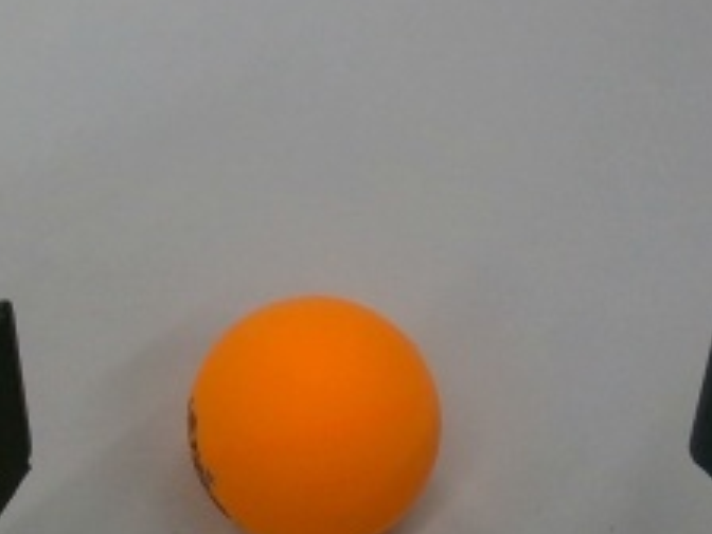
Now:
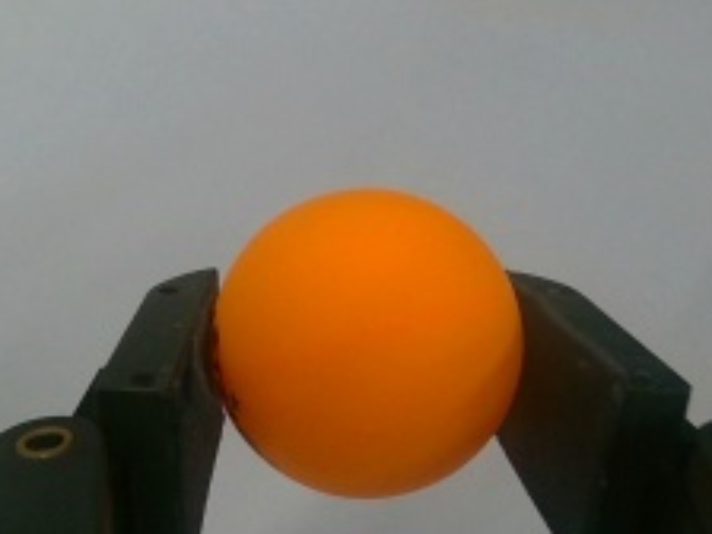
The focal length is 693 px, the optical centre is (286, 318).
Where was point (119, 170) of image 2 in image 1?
[249, 157]
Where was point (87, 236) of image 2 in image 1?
[206, 254]
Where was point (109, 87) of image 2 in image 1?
[235, 41]
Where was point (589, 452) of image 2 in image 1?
on the gripper
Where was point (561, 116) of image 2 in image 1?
out of view
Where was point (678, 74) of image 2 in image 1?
out of view
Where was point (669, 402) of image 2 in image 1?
on the gripper
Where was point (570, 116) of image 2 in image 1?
out of view
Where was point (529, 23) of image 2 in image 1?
out of view
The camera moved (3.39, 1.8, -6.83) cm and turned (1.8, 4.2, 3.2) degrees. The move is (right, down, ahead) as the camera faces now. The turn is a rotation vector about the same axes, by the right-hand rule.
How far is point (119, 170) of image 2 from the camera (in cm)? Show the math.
Same point in image 1: (249, 157)
Lens distortion: small
Corrected for the turn = (249, 157) rotated by (-1.8, -4.2, -3.2) degrees = (190, 182)
Parallax in x = 190 − 119 = 71 px
Pixels from centre = 190 − 286 = -96 px
Depth = (focal length × move right − pixels from centre × move ahead) ÷ parallax = (693 × 3.39 − (-96) × (-6.83)) ÷ 71 = (2349.27 − 655.68) ÷ 71 = 1693.59 ÷ 71 = 23.9 cm
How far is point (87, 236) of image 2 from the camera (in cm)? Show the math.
Same point in image 1: (206, 254)
Lens distortion: small
Corrected for the turn = (206, 254) rotated by (-1.8, -4.2, -3.2) degrees = (151, 281)
Parallax in x = 151 − 87 = 64 px
Pixels from centre = 151 − 286 = -135 px
Depth = (focal length × move right − pixels from centre × move ahead) ÷ parallax = (693 × 3.39 − (-135) × (-6.83)) ÷ 64 = (2349.27 − 922.05) ÷ 64 = 1427.22 ÷ 64 = 22.3 cm
